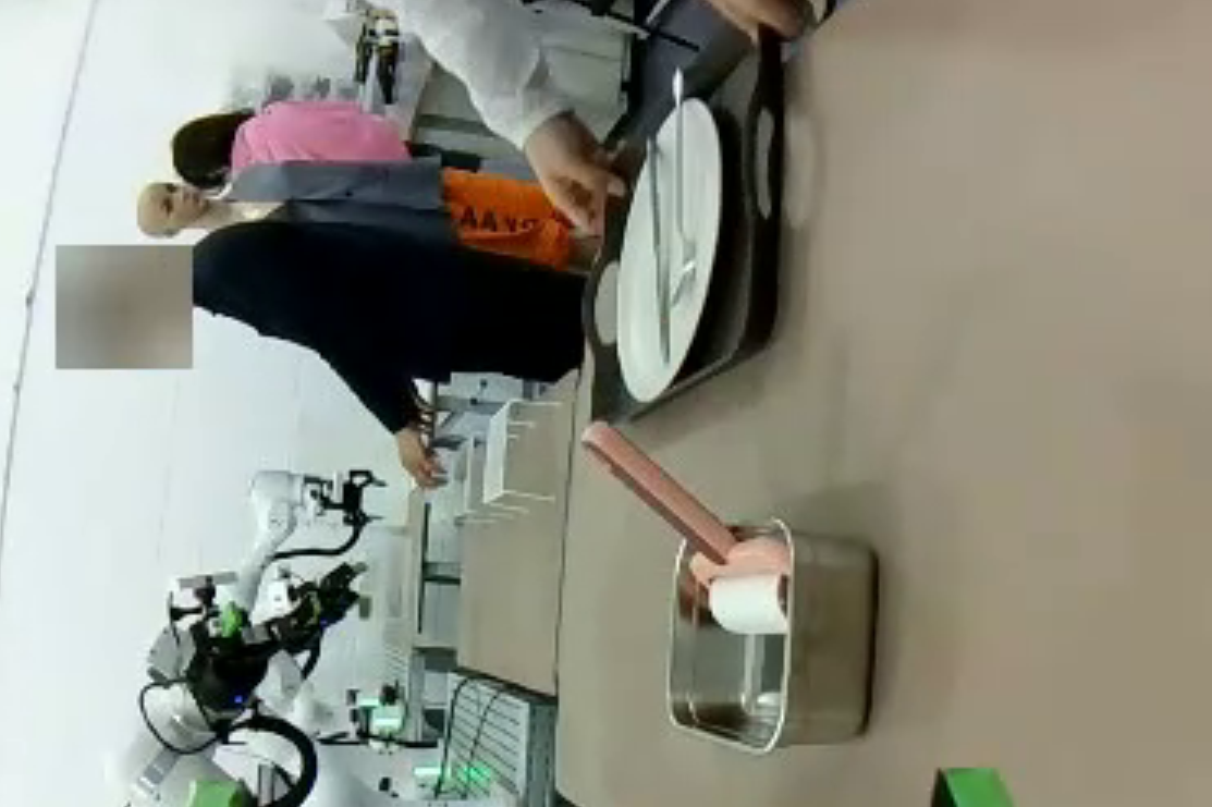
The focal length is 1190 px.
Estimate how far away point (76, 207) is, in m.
4.785
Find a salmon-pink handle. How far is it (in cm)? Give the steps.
Pixel: (661, 494)
Edges: (588, 427), (729, 553)
Span in the image = sqrt((729 - 588)^2 + (553 - 427)^2) = 189 px
Real span ≈ 10.8 cm
Depth = focal length * real span / span in the image = 1190 * 10.8 / 189 = 68.0 cm
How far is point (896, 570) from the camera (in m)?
0.615
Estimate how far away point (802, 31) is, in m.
0.793
